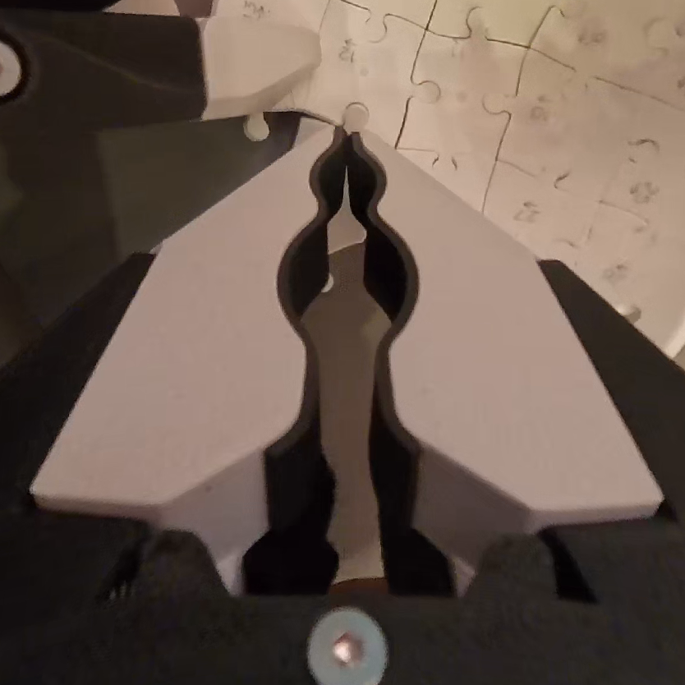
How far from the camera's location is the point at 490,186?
0.143m

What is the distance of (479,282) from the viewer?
0.300 feet

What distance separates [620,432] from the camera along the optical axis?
75 millimetres

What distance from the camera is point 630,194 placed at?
0.408ft

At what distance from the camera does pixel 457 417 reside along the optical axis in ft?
0.249

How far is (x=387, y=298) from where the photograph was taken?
0.108m

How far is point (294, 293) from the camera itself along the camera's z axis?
10.2 centimetres

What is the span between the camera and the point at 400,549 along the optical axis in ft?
0.572
